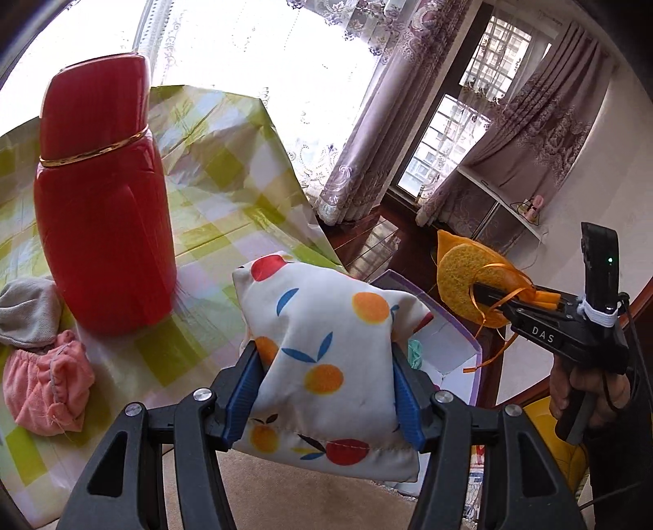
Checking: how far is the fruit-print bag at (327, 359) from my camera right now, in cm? Depth: 9.3 centimeters.
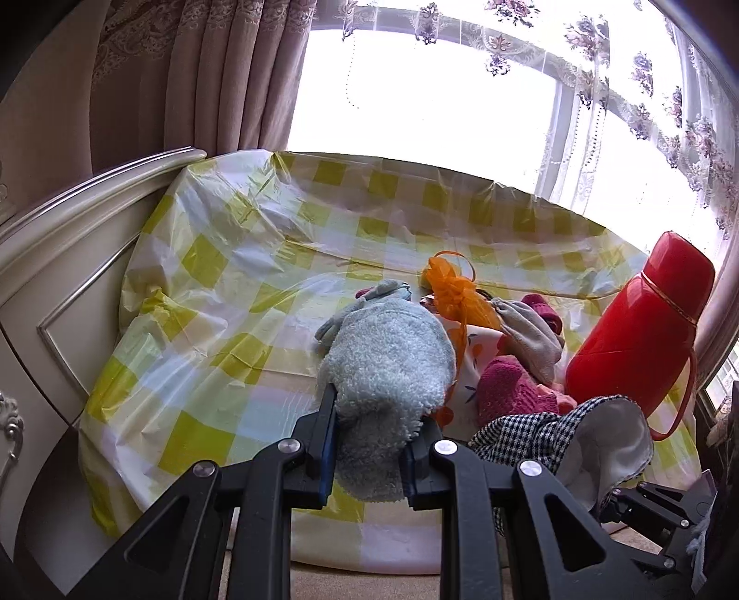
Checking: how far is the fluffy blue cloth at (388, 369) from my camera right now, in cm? Depth: 10.2 centimeters.
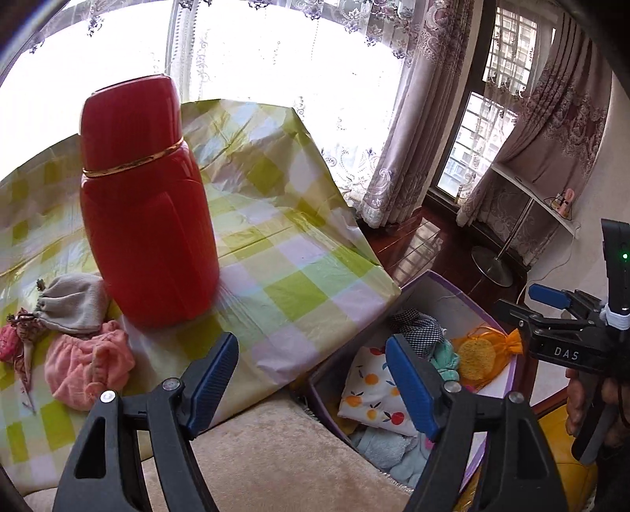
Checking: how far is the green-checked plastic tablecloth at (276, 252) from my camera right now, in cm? Depth: 32.9 centimeters.
